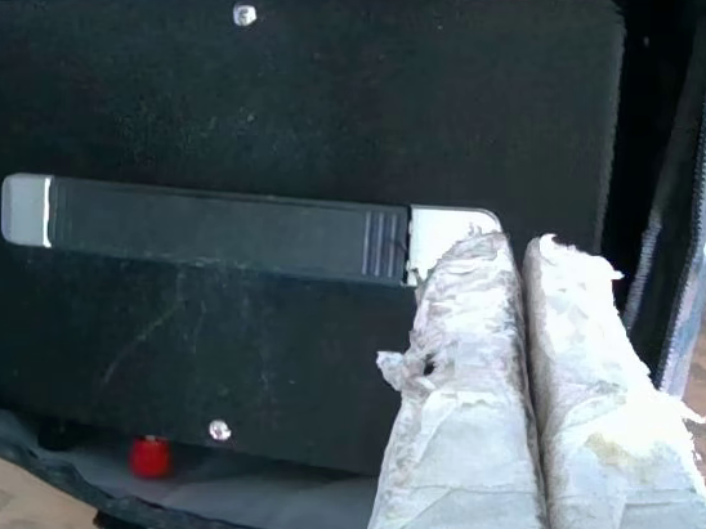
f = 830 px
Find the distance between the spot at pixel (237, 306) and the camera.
around 30.1 centimetres

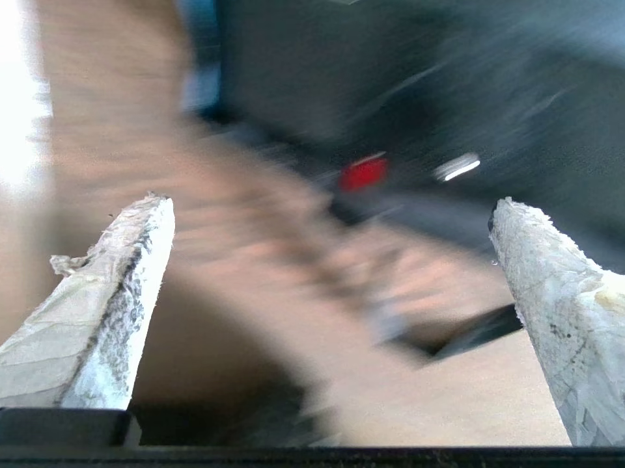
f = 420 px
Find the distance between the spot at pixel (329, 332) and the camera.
around 44.4 centimetres

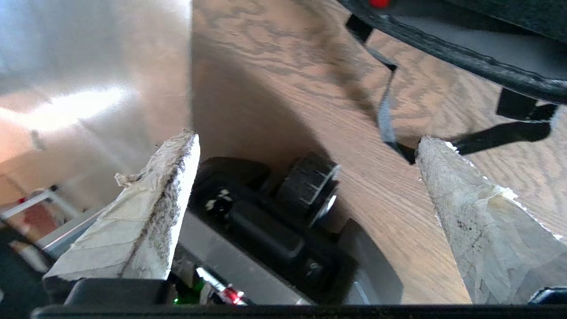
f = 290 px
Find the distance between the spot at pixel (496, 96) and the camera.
around 33.0 centimetres

